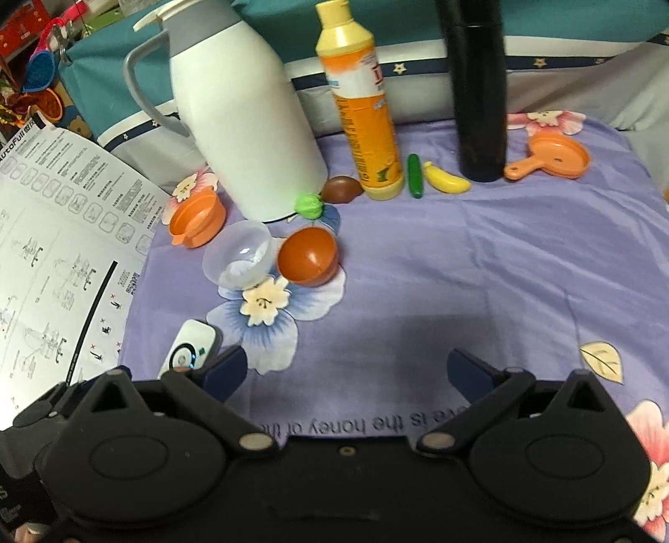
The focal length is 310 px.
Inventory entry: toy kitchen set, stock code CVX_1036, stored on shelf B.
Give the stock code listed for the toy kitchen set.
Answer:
The stock code for the toy kitchen set is CVX_1036.
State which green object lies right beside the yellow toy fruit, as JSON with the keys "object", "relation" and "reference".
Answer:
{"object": "green toy cucumber", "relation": "next to", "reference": "yellow toy banana"}
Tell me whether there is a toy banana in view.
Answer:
Yes, there is a yellow toy banana in view.
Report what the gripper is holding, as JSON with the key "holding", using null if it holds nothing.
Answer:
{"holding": null}
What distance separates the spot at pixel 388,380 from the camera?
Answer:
25.5 cm
